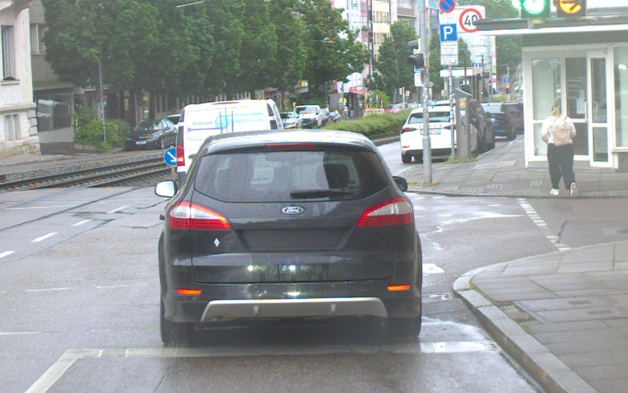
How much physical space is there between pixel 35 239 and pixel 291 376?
14.9m

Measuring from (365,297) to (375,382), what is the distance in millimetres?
731

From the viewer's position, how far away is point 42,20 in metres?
73.9

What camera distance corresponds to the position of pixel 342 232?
426 inches

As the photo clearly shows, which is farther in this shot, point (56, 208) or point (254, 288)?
point (56, 208)

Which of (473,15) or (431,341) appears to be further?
(473,15)

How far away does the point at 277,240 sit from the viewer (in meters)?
10.9

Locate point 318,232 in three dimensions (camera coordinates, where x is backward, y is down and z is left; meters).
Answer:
(-10.89, 0.22, -0.03)

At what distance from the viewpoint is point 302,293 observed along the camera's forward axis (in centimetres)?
1086

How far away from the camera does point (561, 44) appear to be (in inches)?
1288

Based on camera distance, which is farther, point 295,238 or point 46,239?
point 46,239

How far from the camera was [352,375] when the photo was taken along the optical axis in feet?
35.0

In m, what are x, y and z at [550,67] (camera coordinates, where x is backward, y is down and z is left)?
(-34.37, -2.53, -4.69)

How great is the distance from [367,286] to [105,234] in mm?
15002

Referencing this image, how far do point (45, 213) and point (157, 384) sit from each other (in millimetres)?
21044

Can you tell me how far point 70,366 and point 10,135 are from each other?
59.3 metres

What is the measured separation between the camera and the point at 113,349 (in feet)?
39.3

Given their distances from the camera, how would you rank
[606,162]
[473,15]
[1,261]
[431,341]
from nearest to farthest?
[431,341], [1,261], [606,162], [473,15]

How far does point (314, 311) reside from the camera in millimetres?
10819

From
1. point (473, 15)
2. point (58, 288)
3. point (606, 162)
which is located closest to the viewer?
point (58, 288)

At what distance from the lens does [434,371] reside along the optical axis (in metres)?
10.8

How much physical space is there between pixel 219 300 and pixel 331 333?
29.5 inches

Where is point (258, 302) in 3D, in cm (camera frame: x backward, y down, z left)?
(-1077, 66, 35)
